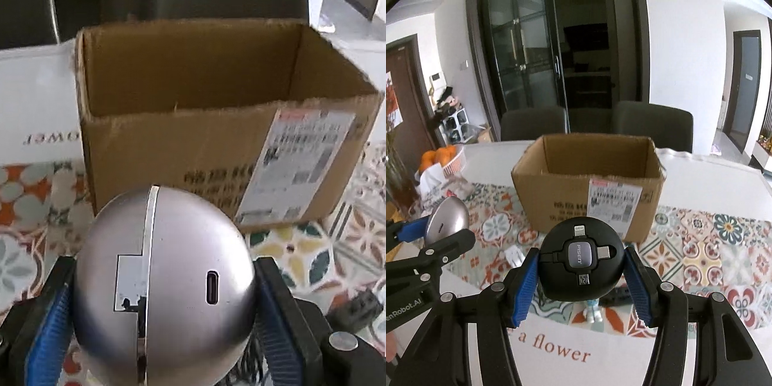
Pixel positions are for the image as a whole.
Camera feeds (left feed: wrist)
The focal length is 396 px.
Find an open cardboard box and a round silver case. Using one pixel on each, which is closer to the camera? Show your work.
Open cardboard box: at (221, 116), depth ≈ 25.2 cm
Round silver case: at (163, 296), depth ≈ 9.4 cm
Compare the depths: 9.4 < 25.2
Closer: round silver case
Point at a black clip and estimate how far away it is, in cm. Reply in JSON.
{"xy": [359, 309], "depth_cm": 26.6}
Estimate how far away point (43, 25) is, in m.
0.666
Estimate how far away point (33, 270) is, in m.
0.339
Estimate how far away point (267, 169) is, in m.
0.299
